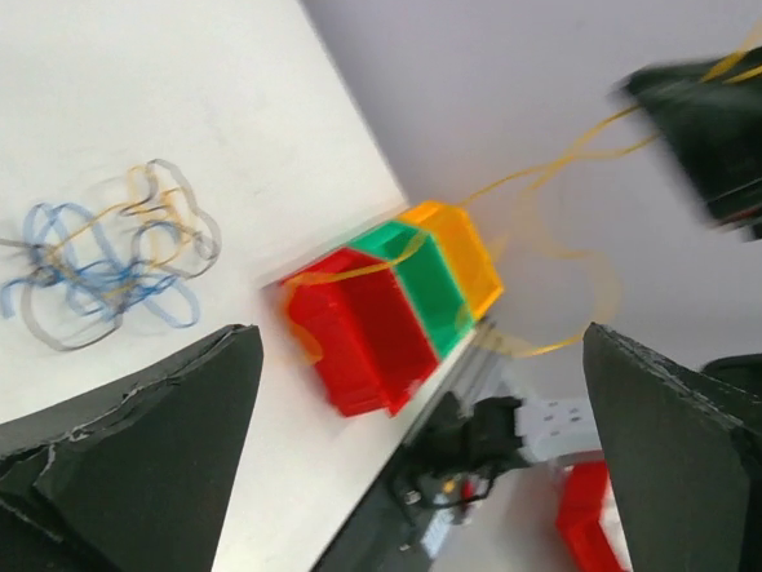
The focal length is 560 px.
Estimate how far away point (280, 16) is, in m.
0.783
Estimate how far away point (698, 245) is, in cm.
80.3
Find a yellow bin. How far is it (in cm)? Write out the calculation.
Pixel: (443, 217)
Endpoints: (423, 202), (495, 298)
Apparent size = sqrt((495 - 423)^2 + (298 - 202)^2) = 120 px
Physical size ≈ 18.1 cm
Distance = focal length * physical size / apparent size = 560 * 18.1 / 120 = 84.5 cm
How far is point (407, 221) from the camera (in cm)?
78.5
